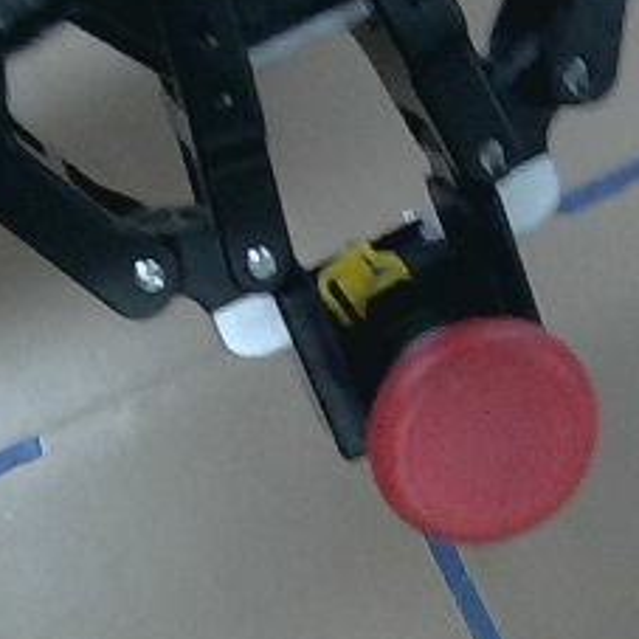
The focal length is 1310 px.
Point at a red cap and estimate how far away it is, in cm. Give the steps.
Position in the image: (485, 426)
Edge pixels: (370, 430), (598, 430)
Size in the image = 598 − 370 = 228 px
Physical size ≈ 4.1 cm
Distance from the camera = focal length × physical size / size in the image = 1310 × 4.1 / 228 = 23.6 cm
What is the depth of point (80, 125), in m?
0.621
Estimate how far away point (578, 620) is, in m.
0.551
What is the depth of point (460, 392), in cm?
22.7
